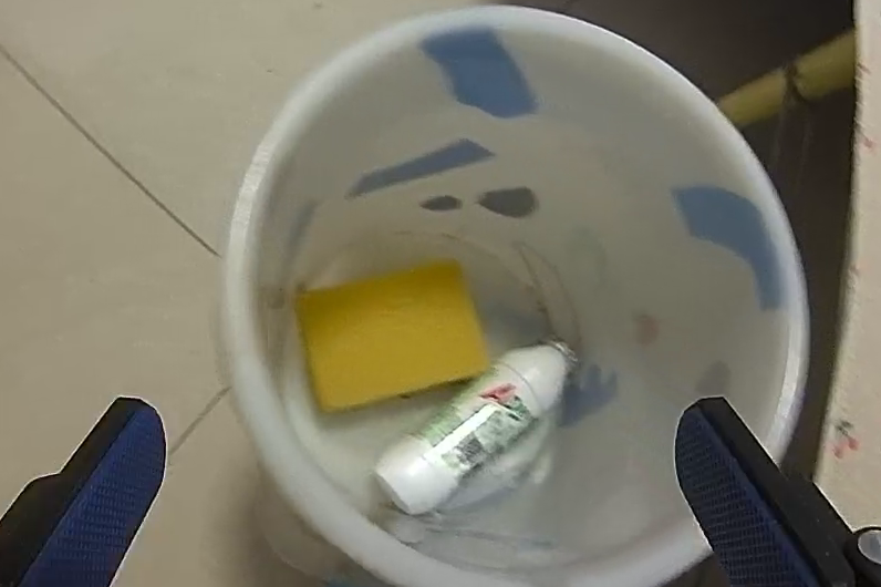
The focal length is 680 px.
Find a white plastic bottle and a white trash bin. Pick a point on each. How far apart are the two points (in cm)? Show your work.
White plastic bottle: pixel (515, 393), depth ≈ 32.9 cm
White trash bin: pixel (601, 208), depth ≈ 29.6 cm
Offset in the image plane ≈ 9.8 cm
Depth offset = 32.9 − 29.6 = 3.3 cm
Total distance = √(offset in the image plane² + depth offset²) = √(9.8² + 3.3²) = 10.3 cm
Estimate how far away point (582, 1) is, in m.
0.644
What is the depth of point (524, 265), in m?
0.371
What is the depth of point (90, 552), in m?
0.078
